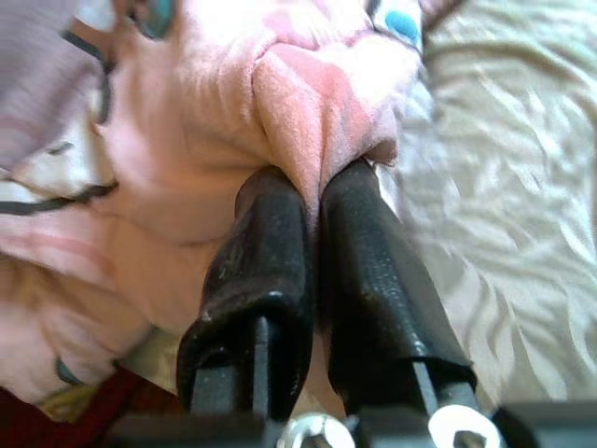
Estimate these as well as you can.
1. I need to know which of the pink blanket seen at (308, 112) and pixel (25, 148) is farther from the camera.
[A] the pink blanket seen at (308, 112)
[B] pixel (25, 148)
[B]
2. What's the camera depth reading for pixel (458, 53)?
[A] 3 inches
[B] 11 inches
[C] 1 inch
[D] 5 inches
[B]
3. Say the depth of pixel (410, 150).
[A] 10 inches
[B] 5 inches
[A]
4. Pixel (97, 183) and pixel (470, 28): how much farther off is the second one? No need to be exact.
2 inches
5. Depth of pixel (474, 329) from the viewer?
[A] 16 inches
[B] 8 inches
[B]
6. From this vantage point, how far off is pixel (468, 213)?
[A] 6 inches
[B] 16 inches
[C] 10 inches
[D] 3 inches
[C]
